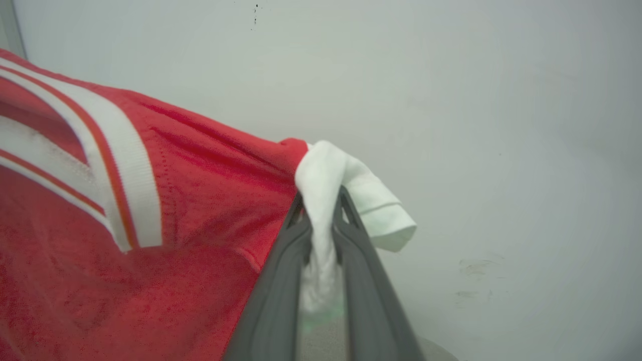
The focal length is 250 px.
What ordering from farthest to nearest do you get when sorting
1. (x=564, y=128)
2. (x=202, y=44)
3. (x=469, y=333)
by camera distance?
(x=469, y=333) → (x=202, y=44) → (x=564, y=128)

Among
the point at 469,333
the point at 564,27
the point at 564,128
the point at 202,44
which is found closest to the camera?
the point at 564,27

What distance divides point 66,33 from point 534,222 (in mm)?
1273

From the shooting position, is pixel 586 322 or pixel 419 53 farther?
pixel 586 322

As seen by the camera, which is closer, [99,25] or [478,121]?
[478,121]

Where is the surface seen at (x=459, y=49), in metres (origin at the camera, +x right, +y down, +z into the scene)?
(0.255, -0.234, 0.435)

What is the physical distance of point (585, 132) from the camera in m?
0.434

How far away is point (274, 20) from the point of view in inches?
19.35

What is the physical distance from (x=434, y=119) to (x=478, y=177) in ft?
0.529

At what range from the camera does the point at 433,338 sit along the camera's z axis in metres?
0.715

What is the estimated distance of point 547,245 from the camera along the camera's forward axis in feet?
1.758

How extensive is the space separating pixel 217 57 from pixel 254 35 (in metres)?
0.105

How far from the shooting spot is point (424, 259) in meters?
0.624

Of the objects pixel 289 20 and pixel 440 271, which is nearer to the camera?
pixel 289 20

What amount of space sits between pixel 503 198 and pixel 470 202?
2.62 inches

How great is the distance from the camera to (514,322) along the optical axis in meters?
0.636

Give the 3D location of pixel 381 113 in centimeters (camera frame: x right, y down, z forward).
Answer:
(13.1, -13.6, 51.2)

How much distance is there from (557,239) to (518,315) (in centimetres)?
24.9

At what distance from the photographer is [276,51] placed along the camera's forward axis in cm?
51.4

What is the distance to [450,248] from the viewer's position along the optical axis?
1.953 feet

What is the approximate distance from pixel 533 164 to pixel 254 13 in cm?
64.7

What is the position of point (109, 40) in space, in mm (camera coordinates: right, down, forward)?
(-538, -354, 601)

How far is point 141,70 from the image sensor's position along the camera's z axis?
24.05 inches
